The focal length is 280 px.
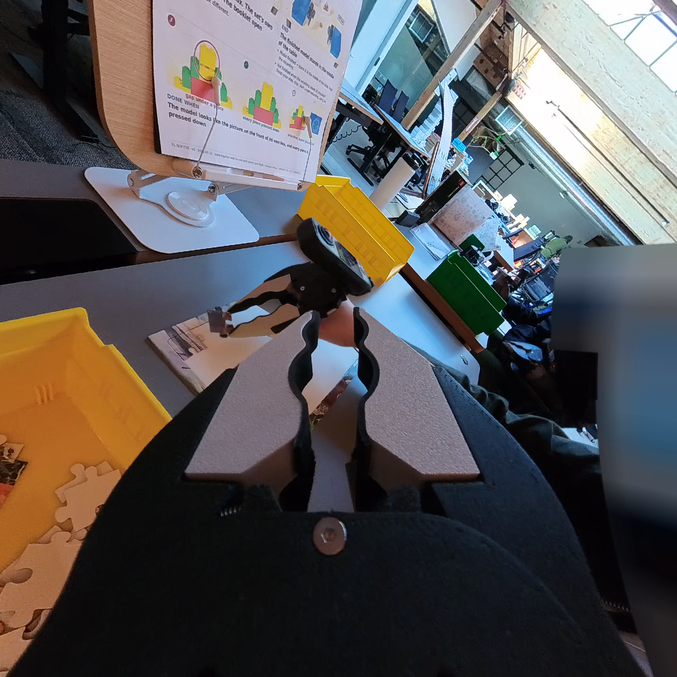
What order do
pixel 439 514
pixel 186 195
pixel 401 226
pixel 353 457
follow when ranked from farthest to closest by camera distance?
pixel 401 226 → pixel 186 195 → pixel 353 457 → pixel 439 514

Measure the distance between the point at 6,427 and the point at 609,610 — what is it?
1.995 feet

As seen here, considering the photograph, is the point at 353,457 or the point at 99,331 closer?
the point at 99,331

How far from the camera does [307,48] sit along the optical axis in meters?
0.363

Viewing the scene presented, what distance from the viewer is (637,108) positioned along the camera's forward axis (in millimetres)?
4193

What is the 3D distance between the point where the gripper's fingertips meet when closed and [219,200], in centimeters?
52.1

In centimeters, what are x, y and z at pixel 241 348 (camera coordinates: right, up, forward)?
(-13.3, -1.4, 39.1)

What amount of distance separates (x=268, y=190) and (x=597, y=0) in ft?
22.506

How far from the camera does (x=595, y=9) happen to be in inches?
162.71

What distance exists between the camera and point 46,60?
129.7 cm

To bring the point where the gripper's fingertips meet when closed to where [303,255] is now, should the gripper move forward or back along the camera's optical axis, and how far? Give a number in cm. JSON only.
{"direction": "forward", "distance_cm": 47.3}

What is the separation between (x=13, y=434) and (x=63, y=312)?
0.112 meters

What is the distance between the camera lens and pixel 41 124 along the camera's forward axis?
128.3 cm

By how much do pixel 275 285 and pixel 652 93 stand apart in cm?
684.8

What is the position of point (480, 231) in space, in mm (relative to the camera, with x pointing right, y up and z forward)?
(846, 639, 1689)

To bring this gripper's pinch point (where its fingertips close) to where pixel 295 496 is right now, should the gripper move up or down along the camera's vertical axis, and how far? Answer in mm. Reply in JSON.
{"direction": "down", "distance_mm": 193}

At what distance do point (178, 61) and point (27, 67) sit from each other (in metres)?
2.053

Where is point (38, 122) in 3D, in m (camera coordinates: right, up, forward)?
(-1.349, 0.972, 1.278)

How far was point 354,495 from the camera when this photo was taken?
0.370 meters

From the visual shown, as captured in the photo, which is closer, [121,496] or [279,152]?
[121,496]

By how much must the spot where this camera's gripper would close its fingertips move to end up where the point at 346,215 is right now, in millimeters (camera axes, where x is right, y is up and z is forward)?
(20, 270, 508)

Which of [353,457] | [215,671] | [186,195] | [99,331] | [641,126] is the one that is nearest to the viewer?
[215,671]

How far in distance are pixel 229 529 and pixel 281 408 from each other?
0.033 meters

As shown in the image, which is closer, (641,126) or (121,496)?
(121,496)

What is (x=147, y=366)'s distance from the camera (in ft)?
1.007

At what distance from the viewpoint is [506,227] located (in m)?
3.992

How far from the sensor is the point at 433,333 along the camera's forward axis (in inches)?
32.26
